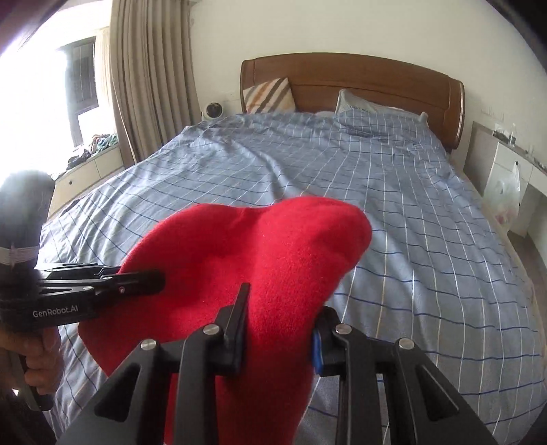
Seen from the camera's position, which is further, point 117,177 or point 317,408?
point 117,177

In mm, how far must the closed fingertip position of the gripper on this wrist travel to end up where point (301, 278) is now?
32

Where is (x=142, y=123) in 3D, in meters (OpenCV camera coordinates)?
(-1.235, -1.028, 1.448)

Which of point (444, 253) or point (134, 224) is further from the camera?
point (134, 224)

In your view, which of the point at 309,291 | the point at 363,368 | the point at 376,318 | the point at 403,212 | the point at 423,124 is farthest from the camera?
the point at 423,124

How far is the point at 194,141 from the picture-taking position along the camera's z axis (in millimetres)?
927

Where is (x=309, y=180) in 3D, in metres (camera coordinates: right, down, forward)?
(0.090, -0.147, 0.547)

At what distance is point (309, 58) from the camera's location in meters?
1.16

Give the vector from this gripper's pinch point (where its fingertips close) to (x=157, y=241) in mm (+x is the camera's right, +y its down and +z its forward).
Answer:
(-104, -32, 33)

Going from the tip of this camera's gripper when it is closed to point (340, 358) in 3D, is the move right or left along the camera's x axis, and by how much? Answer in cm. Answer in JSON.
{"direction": "right", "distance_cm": 2.3}

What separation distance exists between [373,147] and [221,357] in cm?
95.3

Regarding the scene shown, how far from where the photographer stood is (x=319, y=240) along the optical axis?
0.13 meters

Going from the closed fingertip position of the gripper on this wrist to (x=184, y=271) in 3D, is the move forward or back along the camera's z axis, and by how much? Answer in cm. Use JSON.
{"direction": "forward", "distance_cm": 2.8}

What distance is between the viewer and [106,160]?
4.351 ft

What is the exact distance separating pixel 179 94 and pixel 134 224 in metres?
2.08

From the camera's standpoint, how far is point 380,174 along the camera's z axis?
0.58 m

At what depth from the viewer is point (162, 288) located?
141 millimetres

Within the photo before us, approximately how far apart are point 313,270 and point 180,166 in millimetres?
752

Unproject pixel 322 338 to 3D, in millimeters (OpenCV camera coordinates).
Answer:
(19, 41, 75)

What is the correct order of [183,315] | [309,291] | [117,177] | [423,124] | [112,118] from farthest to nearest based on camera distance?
[112,118]
[423,124]
[117,177]
[183,315]
[309,291]

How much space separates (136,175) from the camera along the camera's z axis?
663 mm

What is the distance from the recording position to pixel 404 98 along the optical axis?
1032 mm

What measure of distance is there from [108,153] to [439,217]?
222.2 centimetres

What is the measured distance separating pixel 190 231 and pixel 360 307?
0.719 feet

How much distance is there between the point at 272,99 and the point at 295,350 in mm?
1690

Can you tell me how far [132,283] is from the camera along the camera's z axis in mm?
123

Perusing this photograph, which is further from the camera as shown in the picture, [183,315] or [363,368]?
[183,315]
